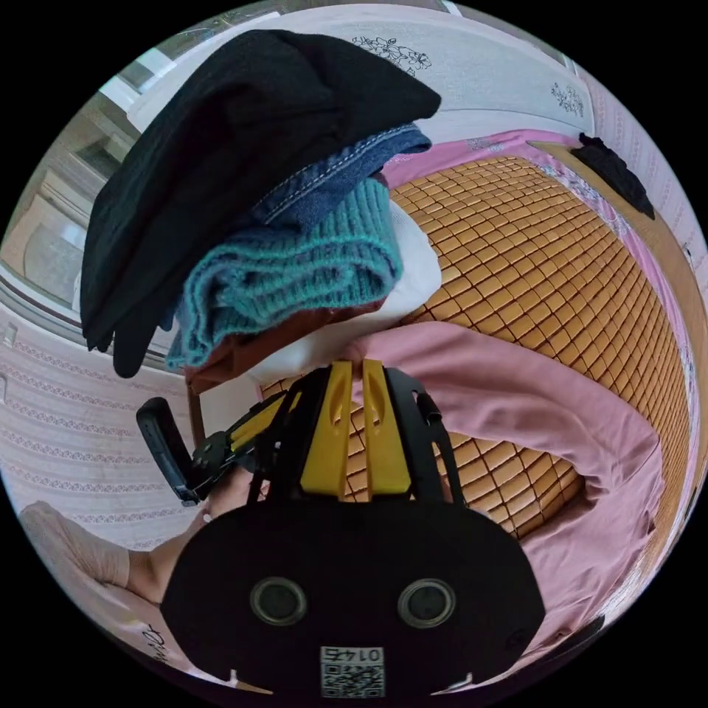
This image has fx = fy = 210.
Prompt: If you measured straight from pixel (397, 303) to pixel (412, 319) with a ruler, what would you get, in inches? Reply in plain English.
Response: Pixel (397, 303) and pixel (412, 319) are 1.7 in apart.

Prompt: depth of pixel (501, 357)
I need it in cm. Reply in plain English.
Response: Looking through the camera, pixel (501, 357) is about 18.7 cm away.

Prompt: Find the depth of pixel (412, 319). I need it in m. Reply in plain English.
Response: In camera coordinates, pixel (412, 319) has a depth of 0.246 m.

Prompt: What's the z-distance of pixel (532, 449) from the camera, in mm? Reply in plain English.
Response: The distance between the lens and pixel (532, 449) is 159 mm.

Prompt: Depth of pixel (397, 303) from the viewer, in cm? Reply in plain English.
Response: The estimated depth of pixel (397, 303) from the camera is 21.2 cm.

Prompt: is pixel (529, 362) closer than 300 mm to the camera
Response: yep

